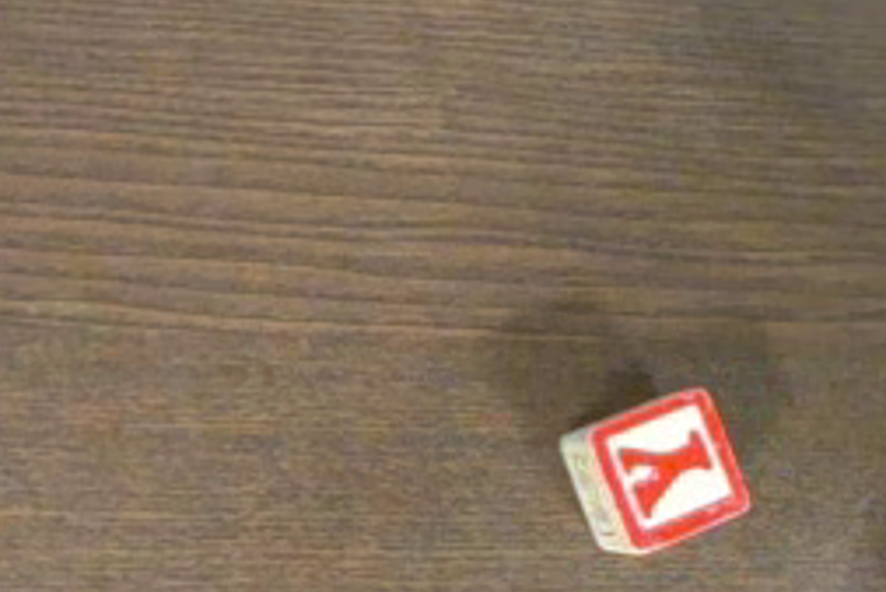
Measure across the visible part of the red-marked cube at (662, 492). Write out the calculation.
Physical size ≈ 3.0 cm
Endpoints: (631, 412), (681, 539)
Size in pixels = √((681 - 631)² + (539 - 412)²) = 136 px
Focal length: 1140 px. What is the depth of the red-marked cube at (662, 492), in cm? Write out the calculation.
Distance from the camera = focal length × physical size / size in pixels = 1140 × 3.0 / 136 = 25.1 cm
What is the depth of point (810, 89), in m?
0.299
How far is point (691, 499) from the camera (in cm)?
25.2
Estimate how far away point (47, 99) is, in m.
0.275
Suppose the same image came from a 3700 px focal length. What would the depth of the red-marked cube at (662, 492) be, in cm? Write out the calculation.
Distance from the camera = focal length × physical size / size in pixels = 3700 × 3.0 / 136 = 81.6 cm
